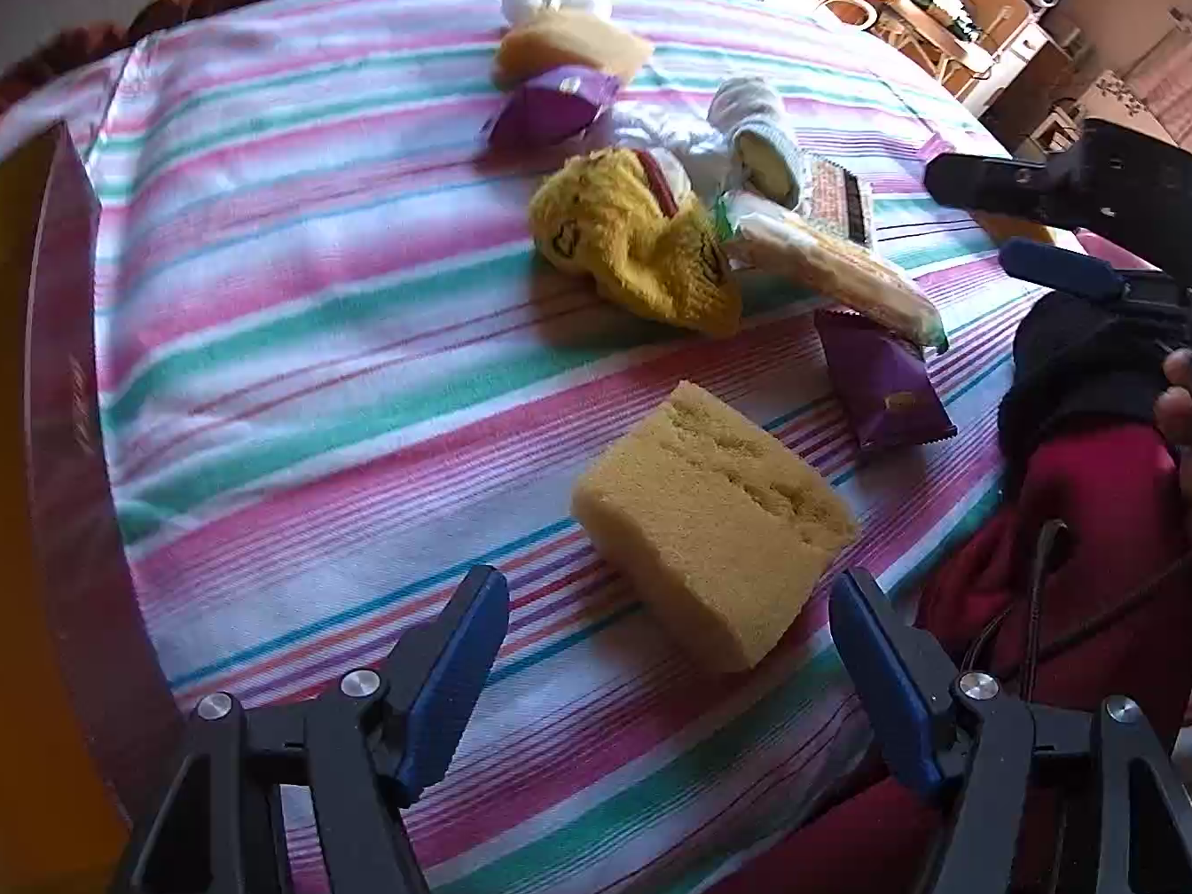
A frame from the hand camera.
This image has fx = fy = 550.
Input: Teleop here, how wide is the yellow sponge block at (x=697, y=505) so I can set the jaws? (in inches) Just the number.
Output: 2.5
